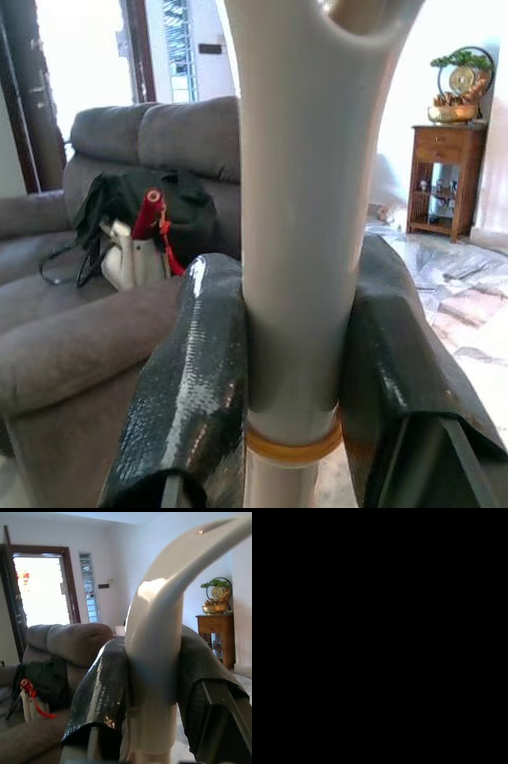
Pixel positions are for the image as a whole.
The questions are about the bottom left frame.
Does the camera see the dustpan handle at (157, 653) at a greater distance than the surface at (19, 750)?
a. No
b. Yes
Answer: a
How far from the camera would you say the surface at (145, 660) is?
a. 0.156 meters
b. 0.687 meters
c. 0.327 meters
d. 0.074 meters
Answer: d
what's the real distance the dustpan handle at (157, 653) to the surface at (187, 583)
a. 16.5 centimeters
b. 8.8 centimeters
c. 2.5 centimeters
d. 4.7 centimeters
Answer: c
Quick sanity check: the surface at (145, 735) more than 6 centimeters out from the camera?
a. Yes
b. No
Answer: a
